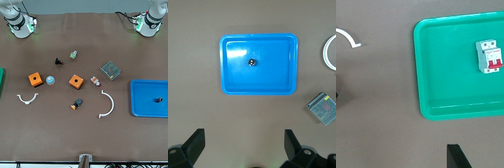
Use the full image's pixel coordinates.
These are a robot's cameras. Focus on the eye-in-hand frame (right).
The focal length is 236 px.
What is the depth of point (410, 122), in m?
0.642
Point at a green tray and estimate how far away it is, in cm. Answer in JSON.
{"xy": [440, 75], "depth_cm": 61.3}
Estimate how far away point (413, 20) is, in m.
0.589
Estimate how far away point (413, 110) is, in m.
0.635
